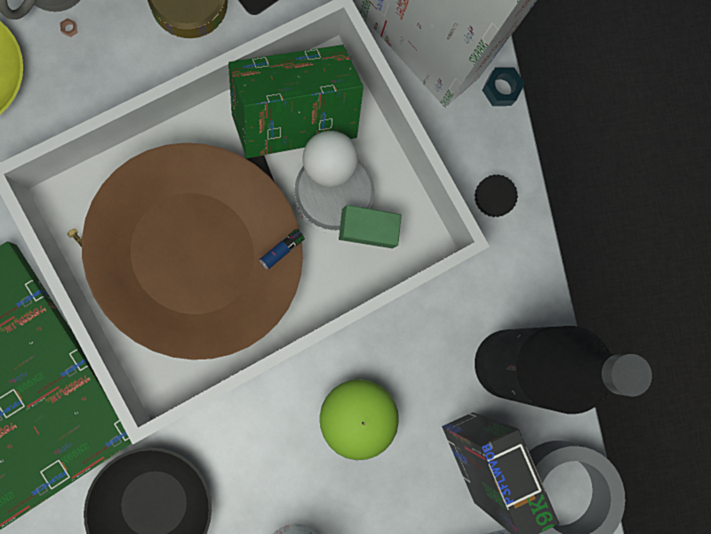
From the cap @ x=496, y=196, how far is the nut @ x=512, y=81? Approximately 13.4 centimetres
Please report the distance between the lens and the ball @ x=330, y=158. Approximately 75.1 centimetres
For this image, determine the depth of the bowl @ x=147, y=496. Approximately 78.8 centimetres
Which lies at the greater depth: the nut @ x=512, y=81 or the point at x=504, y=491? The nut @ x=512, y=81
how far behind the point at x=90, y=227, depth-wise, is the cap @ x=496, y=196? Approximately 13.6 centimetres
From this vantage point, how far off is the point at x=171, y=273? Approximately 75.4 centimetres
